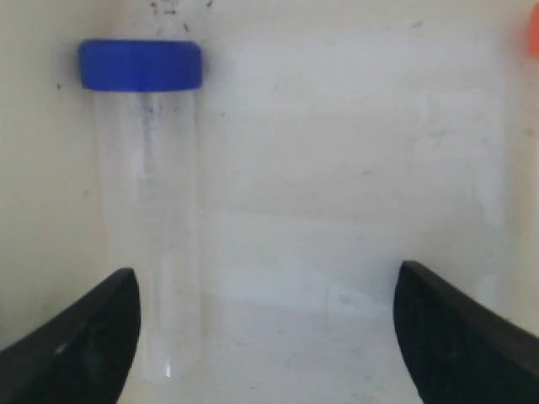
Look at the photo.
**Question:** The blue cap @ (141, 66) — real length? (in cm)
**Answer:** 3.4

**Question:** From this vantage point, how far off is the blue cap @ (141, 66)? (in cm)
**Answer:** 11.3

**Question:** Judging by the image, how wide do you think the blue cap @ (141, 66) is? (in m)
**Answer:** 0.013

